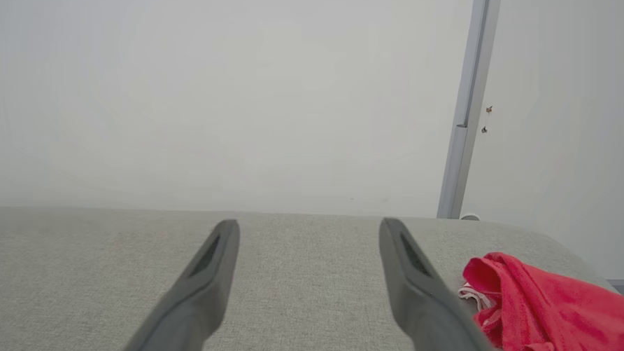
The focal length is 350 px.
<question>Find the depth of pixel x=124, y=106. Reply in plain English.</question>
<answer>It's about 60.3 cm away.</answer>
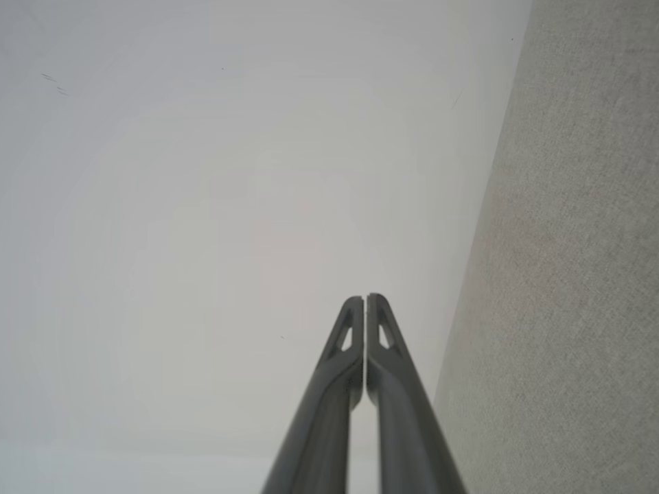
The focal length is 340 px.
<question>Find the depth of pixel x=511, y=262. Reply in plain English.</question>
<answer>It's about 28.9 cm away.</answer>
